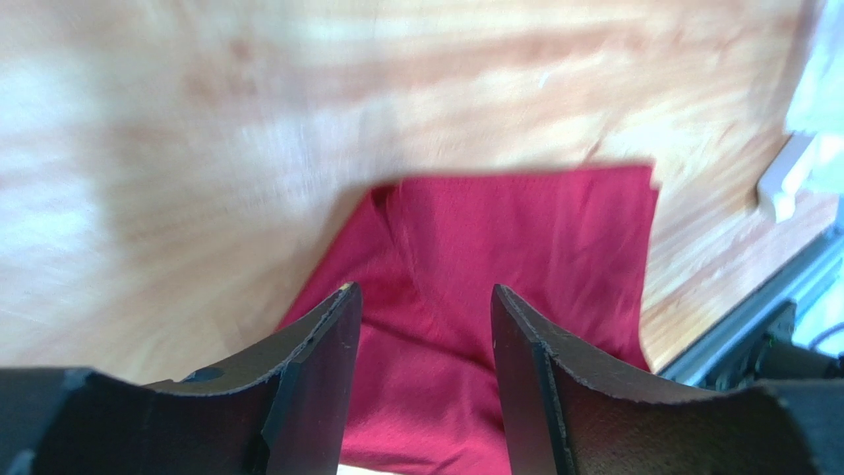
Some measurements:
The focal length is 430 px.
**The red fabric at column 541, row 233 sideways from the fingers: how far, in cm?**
6.4 cm right

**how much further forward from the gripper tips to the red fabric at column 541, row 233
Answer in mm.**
Approximately 78 mm

